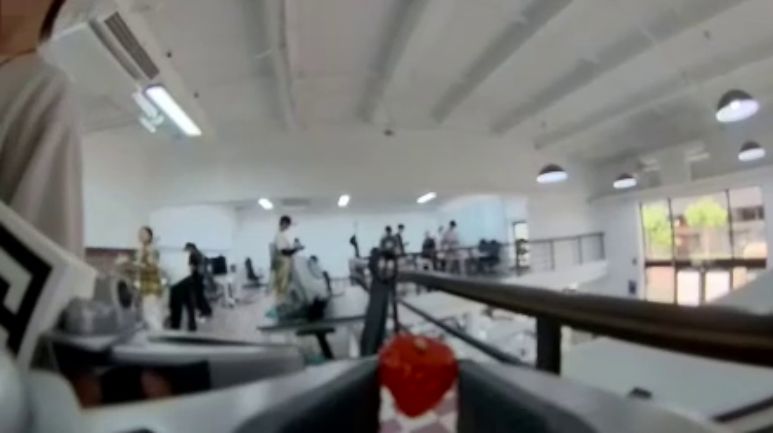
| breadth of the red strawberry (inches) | 1.0 |
